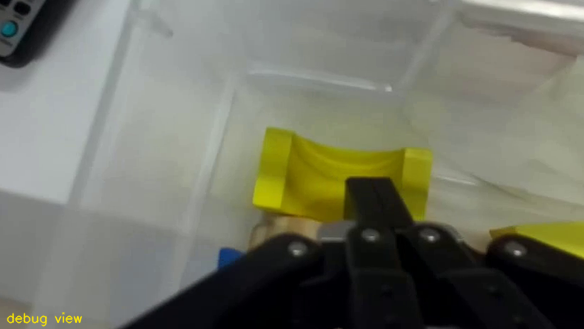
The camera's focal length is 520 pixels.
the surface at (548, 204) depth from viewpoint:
21.3 centimetres
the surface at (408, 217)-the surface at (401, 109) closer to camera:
The surface at (408, 217)
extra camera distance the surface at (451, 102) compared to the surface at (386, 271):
11.3 centimetres
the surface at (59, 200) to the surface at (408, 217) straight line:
16.1 centimetres
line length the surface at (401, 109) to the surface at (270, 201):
7.6 centimetres
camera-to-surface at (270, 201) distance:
18.4 centimetres
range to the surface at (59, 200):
22.9 centimetres
